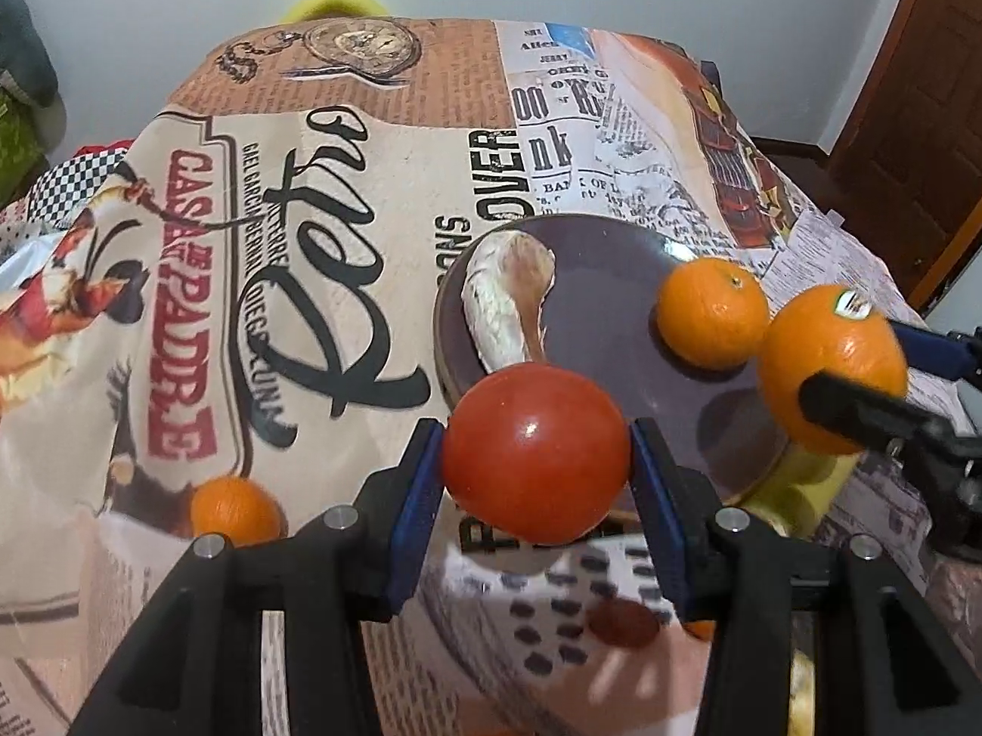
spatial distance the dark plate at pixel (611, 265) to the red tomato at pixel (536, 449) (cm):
19
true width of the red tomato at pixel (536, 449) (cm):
5
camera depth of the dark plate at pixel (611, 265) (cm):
28
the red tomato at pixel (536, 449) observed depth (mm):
104
